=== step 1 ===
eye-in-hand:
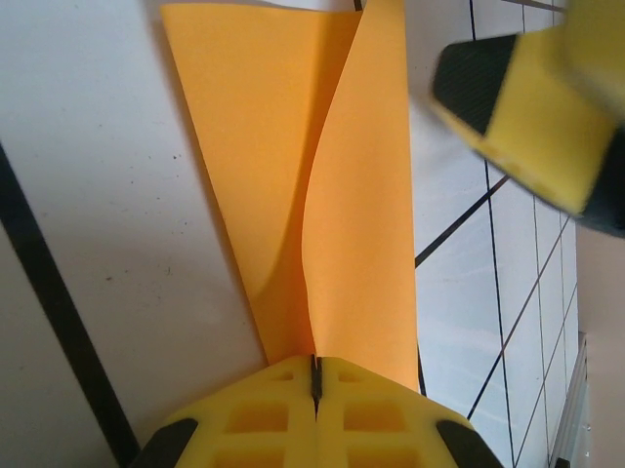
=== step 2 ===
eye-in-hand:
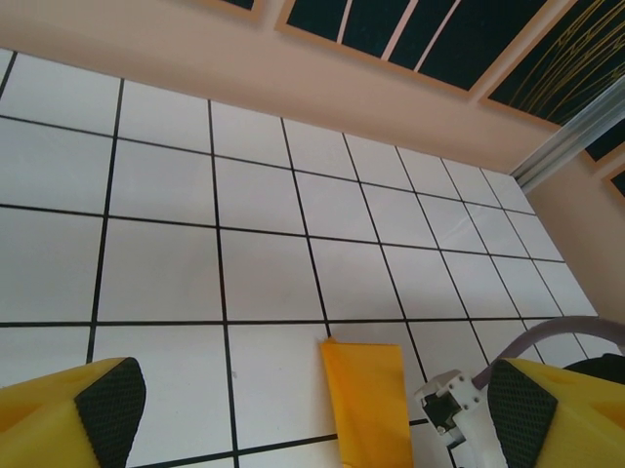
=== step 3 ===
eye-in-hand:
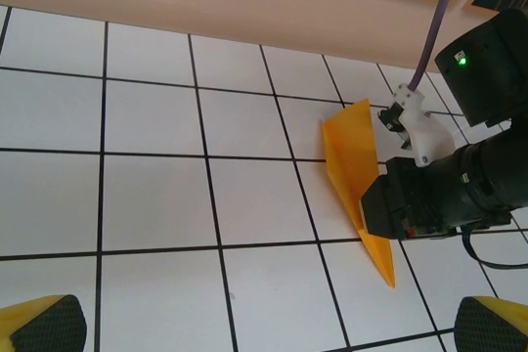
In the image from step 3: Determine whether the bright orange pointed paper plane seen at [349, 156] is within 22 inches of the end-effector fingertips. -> yep
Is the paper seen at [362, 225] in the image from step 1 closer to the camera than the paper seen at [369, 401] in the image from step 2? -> yep
